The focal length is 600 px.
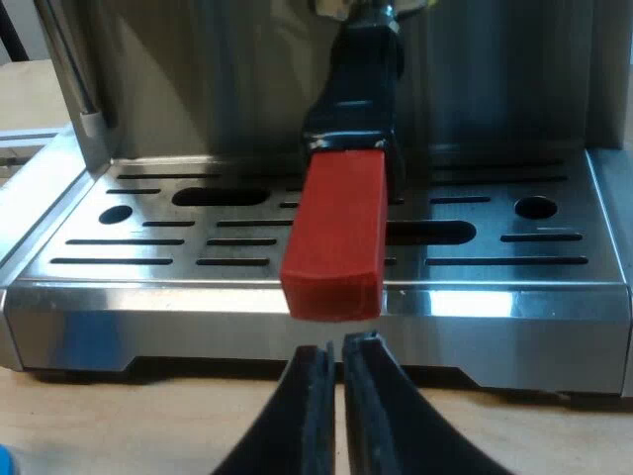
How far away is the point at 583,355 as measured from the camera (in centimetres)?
24.1

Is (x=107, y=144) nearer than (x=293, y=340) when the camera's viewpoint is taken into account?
No

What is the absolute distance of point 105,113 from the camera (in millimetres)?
366

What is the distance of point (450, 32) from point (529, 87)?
5.1 cm

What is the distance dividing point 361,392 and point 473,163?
252 mm

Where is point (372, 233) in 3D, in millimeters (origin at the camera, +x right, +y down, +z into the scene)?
(10, -3, 132)

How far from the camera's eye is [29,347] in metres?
0.302

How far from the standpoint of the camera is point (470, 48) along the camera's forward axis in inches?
12.07

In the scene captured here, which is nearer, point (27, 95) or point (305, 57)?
point (305, 57)

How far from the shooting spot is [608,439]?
0.250 meters

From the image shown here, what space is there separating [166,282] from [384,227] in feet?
0.553

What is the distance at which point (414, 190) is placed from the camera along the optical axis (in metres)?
0.314

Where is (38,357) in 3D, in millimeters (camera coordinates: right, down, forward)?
(-143, 55, 304)

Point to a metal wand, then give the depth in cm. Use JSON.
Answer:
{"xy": [84, 109], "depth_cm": 36.0}

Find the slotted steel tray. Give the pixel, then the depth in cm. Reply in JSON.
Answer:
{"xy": [198, 257], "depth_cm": 29.5}

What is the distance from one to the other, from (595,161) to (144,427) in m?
0.260

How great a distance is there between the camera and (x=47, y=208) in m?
0.364

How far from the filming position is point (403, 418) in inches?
3.27
